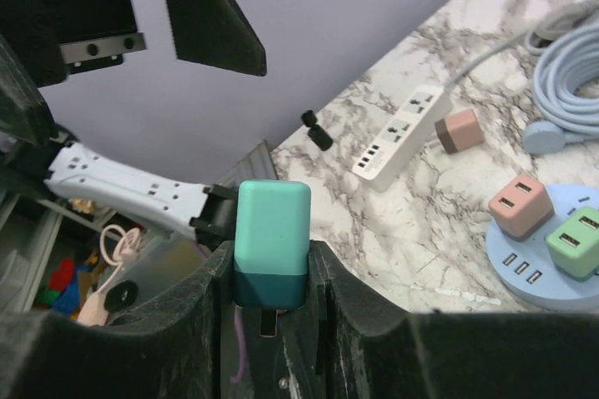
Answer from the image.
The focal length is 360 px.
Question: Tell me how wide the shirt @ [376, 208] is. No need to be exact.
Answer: can't see any shirt

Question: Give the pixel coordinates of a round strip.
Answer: [556, 279]

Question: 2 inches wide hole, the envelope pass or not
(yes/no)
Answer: no envelope in view

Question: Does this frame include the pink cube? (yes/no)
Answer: yes

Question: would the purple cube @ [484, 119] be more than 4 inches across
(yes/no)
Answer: not found

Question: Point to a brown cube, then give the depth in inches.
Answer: [458, 131], 16 inches

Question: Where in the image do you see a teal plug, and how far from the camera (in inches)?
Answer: [271, 233], 5 inches

